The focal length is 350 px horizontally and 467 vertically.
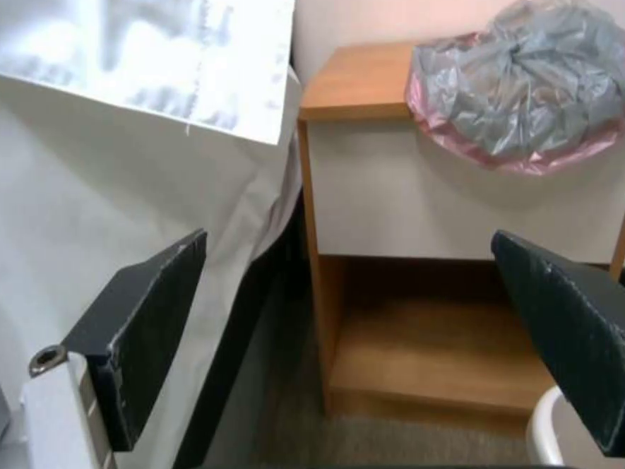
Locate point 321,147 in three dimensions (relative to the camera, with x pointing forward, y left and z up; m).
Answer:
(0.420, -0.011, 0.079)

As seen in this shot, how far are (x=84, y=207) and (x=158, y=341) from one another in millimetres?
100

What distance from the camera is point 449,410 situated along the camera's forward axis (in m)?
0.581

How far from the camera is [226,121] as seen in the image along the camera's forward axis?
166mm

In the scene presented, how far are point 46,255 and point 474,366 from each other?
24.02 inches

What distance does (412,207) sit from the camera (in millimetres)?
423

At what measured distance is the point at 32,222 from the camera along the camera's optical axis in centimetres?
13.9

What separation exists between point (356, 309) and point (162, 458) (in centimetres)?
53.3

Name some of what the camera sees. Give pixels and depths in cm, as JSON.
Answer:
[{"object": "low shelf", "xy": [431, 360], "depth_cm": 60.4}]

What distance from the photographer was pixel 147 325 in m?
0.086

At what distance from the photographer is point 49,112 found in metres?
0.155

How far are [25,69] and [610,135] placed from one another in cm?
42.7

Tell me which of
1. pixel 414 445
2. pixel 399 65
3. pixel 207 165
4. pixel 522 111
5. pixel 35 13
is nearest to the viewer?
pixel 35 13

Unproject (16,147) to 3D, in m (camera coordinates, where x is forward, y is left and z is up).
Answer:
(0.141, 0.121, 0.027)

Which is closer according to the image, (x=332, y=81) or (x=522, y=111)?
(x=522, y=111)

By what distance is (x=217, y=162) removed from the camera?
249 mm

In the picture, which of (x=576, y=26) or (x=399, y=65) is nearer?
(x=576, y=26)

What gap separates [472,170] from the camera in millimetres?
387
